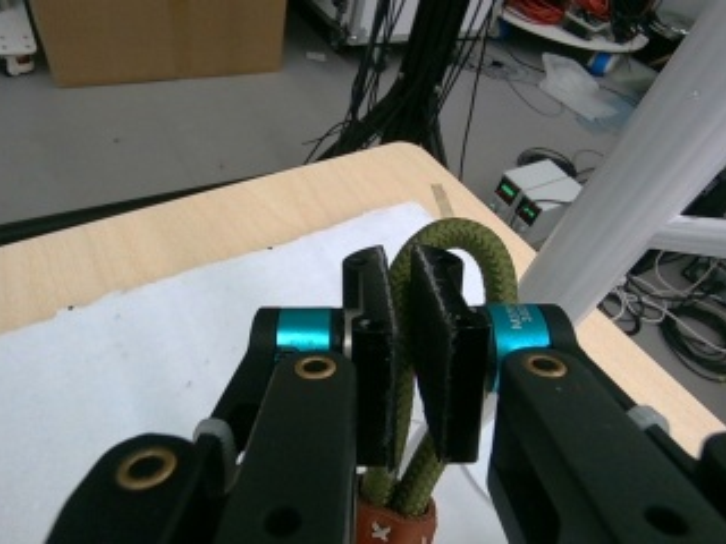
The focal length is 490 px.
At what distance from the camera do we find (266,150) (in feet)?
4.811

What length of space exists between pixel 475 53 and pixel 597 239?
244.5cm

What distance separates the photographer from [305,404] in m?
0.061

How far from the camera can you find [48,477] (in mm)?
217

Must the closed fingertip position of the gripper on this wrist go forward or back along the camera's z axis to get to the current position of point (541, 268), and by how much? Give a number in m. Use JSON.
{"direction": "forward", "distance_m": 0.019}

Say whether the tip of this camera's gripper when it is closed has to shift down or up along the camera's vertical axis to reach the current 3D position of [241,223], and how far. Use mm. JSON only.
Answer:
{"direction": "up", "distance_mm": 42}

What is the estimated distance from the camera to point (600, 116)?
210.7 centimetres

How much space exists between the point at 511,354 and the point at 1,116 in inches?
65.68

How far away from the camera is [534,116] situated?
6.505 feet

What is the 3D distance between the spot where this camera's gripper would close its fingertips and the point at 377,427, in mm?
37

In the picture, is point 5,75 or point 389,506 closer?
point 389,506

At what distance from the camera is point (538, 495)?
64mm

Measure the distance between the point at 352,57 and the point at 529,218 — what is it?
1.091 meters

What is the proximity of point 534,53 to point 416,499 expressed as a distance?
2.725 metres

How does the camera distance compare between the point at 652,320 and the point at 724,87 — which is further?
the point at 652,320

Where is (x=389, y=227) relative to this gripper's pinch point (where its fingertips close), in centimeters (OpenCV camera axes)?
(1.5, -4.0, 26.8)

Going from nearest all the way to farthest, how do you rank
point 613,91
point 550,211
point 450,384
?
point 450,384
point 550,211
point 613,91

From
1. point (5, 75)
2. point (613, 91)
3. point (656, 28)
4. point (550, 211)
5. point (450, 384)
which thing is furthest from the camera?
point (656, 28)

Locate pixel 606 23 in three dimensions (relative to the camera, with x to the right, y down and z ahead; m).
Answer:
(1.144, -1.167, 2.335)

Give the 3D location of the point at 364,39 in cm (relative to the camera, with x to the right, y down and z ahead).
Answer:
(0.4, -90.7, 191.6)

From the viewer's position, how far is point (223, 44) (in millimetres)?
1626

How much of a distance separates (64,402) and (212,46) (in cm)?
163.4

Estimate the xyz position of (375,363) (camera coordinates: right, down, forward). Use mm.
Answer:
(2, 15, 79)

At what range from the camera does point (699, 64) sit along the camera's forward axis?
91 millimetres

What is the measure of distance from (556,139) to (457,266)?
6.589ft

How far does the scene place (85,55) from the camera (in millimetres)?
1425

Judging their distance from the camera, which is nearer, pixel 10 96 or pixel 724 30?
pixel 724 30
